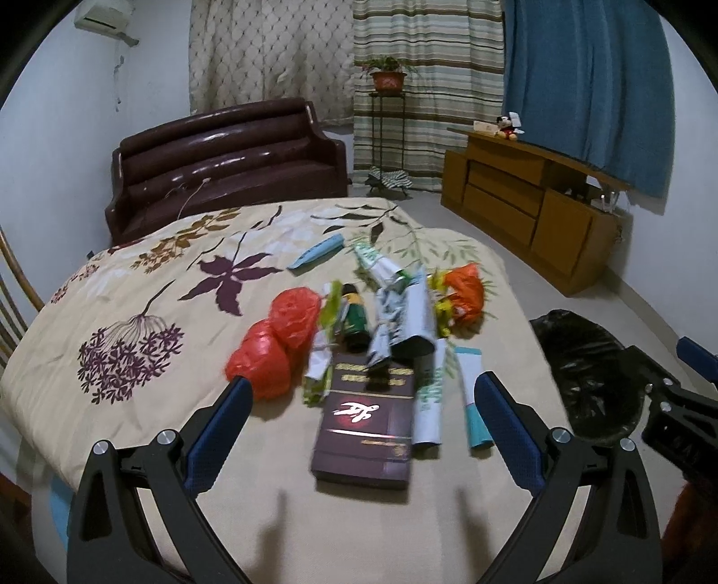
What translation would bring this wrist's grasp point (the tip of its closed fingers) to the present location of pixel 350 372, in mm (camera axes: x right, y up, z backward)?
(-8, -12, -49)

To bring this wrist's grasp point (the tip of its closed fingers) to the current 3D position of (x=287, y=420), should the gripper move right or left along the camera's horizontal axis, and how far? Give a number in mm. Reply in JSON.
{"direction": "left", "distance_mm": 51}

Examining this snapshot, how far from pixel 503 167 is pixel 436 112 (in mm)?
1058

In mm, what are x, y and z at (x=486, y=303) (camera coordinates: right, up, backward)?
(124, -2, -258)

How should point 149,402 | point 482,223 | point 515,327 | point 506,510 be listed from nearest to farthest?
1. point 506,510
2. point 149,402
3. point 515,327
4. point 482,223

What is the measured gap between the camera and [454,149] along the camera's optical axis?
82.95 inches

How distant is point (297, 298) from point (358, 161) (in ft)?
8.655

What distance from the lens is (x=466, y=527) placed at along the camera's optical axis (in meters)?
0.110

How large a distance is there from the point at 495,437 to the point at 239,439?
15.6 cm

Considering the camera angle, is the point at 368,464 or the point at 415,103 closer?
the point at 368,464

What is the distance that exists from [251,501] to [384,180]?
237.9 cm

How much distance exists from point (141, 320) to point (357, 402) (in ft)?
0.868

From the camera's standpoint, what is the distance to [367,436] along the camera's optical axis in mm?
143

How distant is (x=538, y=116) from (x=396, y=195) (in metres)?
1.449

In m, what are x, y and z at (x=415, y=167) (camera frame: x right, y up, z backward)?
(0.479, 1.237, -2.298)

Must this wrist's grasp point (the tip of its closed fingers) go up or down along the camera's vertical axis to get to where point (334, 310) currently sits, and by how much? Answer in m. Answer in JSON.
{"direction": "up", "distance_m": 0.028}

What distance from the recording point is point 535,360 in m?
0.203

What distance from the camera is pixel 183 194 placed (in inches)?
64.42

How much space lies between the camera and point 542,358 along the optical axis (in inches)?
8.04

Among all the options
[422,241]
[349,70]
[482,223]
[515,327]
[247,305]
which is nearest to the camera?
[515,327]

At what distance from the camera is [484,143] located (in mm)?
1435

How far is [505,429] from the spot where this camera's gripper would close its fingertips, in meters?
0.072

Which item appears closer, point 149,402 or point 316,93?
point 149,402

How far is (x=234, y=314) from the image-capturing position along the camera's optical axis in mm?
253

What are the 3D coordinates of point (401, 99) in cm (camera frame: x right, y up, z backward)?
(32.3, 171.9, -186.4)

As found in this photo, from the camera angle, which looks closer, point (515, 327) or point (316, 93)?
point (515, 327)

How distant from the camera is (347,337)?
8.32 inches
